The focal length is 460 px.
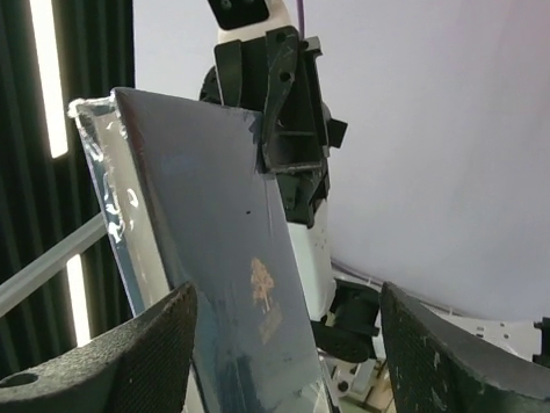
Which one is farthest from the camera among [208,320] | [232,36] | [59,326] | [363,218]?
[59,326]

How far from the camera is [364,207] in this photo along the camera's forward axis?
2.847ft

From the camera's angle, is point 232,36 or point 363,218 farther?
point 363,218

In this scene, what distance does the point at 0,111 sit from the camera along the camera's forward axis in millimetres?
2066

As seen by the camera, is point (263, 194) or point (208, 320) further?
point (263, 194)

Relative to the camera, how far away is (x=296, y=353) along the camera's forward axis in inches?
9.98

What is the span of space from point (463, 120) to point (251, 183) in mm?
580

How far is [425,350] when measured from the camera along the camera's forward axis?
0.305 ft

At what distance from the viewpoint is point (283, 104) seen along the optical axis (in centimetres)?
31.4

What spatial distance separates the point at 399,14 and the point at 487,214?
0.367m

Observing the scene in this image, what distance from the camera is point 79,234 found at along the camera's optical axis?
910 mm

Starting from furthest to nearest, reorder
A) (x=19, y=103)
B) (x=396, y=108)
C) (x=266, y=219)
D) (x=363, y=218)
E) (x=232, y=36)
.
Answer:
(x=19, y=103)
(x=363, y=218)
(x=396, y=108)
(x=232, y=36)
(x=266, y=219)

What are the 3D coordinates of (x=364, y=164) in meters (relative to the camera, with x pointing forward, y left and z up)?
(0.821, -0.163, 0.076)

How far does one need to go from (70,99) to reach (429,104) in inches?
84.70

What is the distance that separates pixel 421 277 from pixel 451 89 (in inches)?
15.12

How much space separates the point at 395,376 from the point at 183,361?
0.058 metres

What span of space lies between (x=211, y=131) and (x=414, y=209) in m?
0.688

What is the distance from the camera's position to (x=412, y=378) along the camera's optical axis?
0.336 ft

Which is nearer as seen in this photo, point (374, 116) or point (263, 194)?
point (263, 194)

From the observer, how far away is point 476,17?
0.637m

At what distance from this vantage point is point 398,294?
4.87 inches

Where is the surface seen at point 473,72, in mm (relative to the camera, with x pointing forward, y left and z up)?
(673, -298, 201)

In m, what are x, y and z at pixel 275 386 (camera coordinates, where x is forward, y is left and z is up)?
(0.213, 0.000, -0.086)
